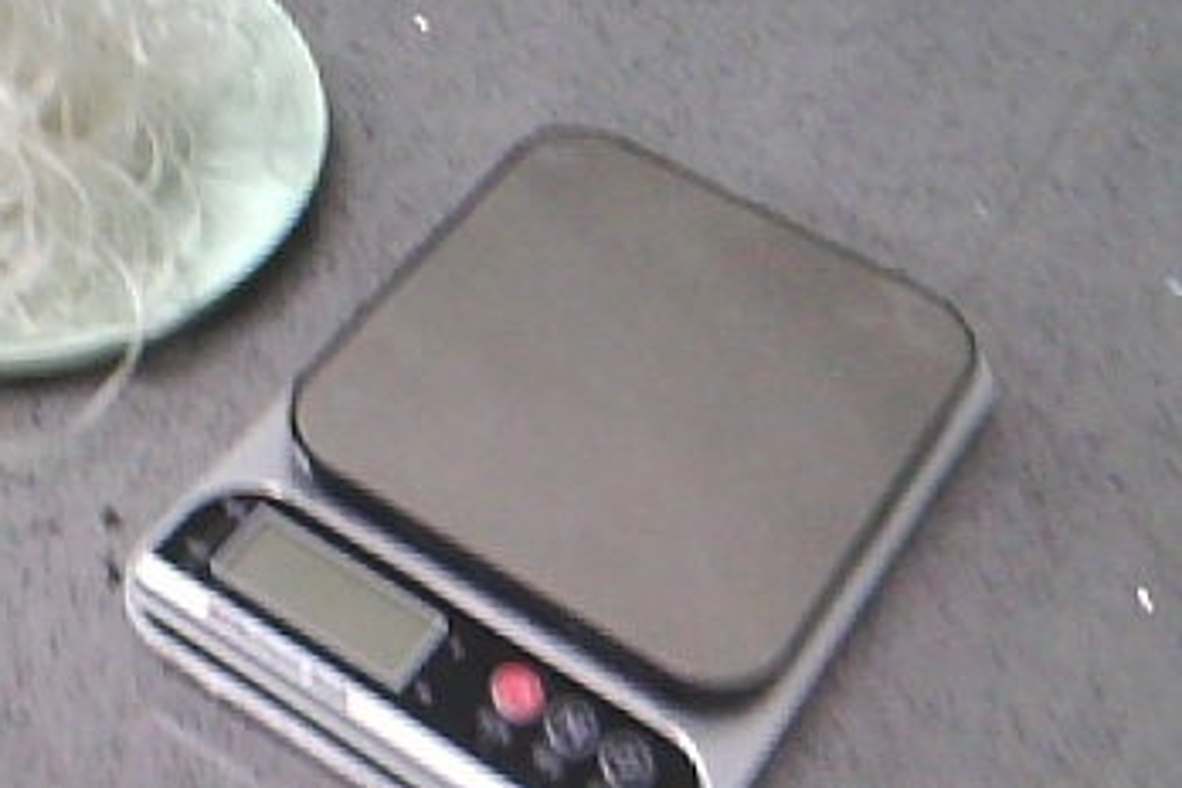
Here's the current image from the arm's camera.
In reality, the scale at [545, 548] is 14.0 cm wide.
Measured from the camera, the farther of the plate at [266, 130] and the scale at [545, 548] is the plate.
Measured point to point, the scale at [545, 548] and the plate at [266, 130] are 17.4 cm apart.
